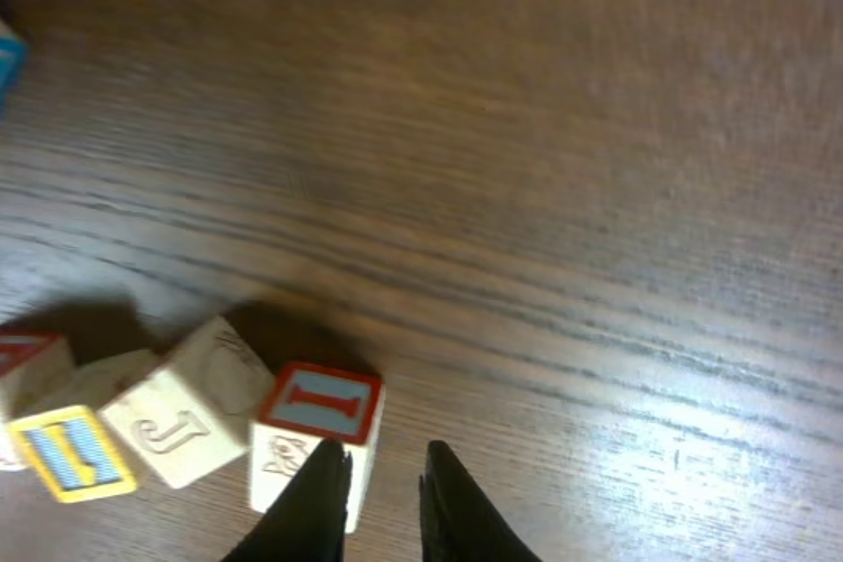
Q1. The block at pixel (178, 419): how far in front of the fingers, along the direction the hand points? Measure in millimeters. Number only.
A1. 31

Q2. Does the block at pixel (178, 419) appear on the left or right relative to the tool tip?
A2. left

